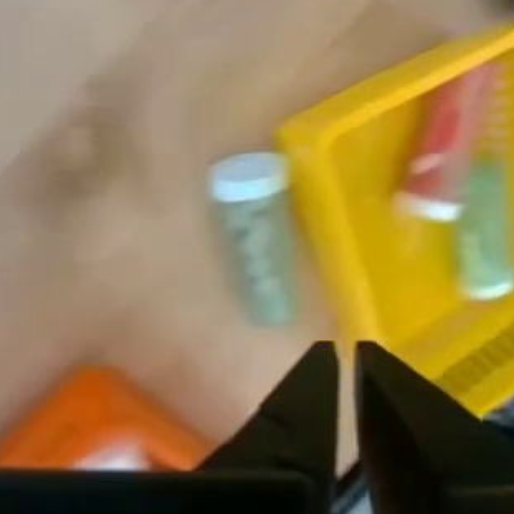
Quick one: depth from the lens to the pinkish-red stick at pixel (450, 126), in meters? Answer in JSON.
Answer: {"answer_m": 0.225}
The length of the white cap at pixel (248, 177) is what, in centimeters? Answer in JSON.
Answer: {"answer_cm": 3.0}
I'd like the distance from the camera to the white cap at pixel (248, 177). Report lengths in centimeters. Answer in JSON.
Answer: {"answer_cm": 20.7}
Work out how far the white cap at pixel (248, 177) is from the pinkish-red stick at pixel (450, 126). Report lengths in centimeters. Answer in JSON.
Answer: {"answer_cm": 8.9}
